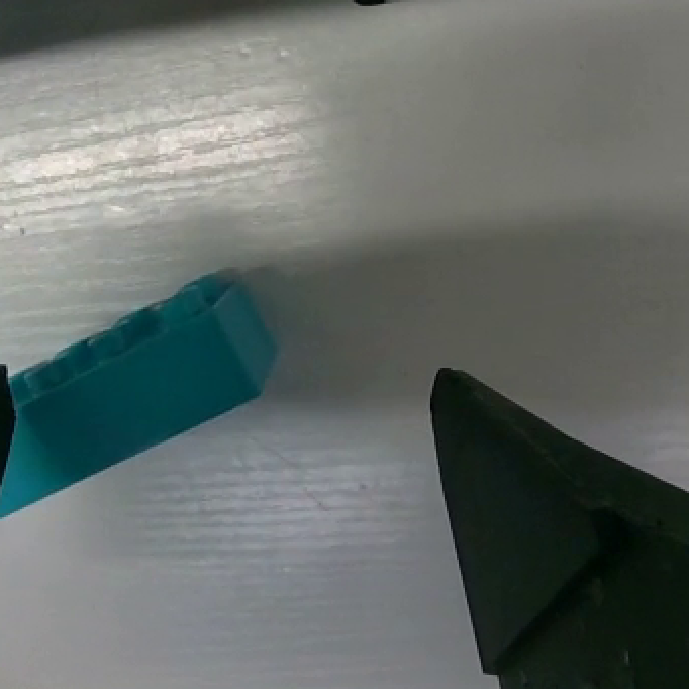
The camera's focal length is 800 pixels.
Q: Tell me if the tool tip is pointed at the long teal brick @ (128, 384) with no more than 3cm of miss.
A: yes
